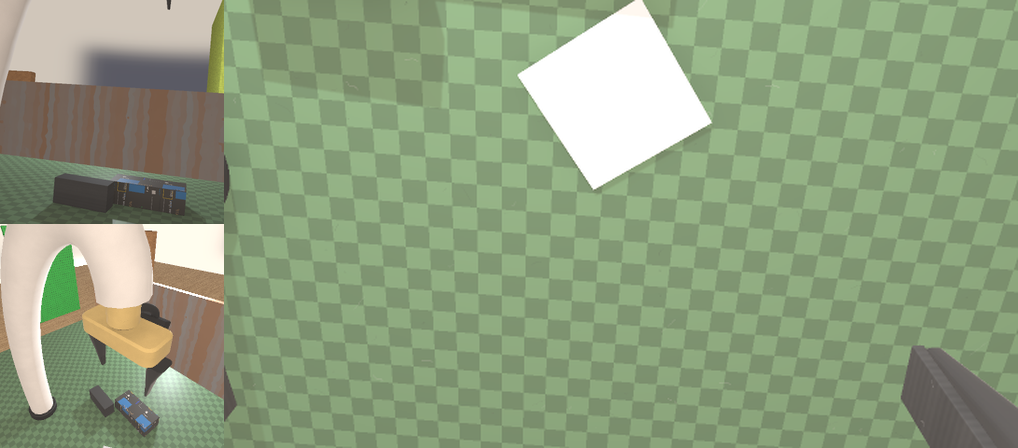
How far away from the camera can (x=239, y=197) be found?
427 millimetres

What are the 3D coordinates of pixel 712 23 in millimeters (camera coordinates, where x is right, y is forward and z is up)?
(54, 375, 119)

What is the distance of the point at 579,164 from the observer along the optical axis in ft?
1.343

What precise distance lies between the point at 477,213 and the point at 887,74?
275 millimetres

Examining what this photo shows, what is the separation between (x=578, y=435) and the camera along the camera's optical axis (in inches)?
19.71

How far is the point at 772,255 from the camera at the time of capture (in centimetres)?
43.4

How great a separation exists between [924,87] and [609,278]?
235mm

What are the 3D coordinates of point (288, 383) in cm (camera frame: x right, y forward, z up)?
(-25.5, 48.8, -12.2)

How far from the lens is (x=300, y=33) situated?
1.256 feet

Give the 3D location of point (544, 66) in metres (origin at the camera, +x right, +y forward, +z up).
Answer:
(-0.047, 0.385, 0.096)

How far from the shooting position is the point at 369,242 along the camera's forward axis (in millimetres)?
438

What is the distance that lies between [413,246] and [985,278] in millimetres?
393

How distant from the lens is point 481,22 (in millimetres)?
378

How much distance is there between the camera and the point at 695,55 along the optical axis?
382 mm

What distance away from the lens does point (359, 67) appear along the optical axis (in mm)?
390
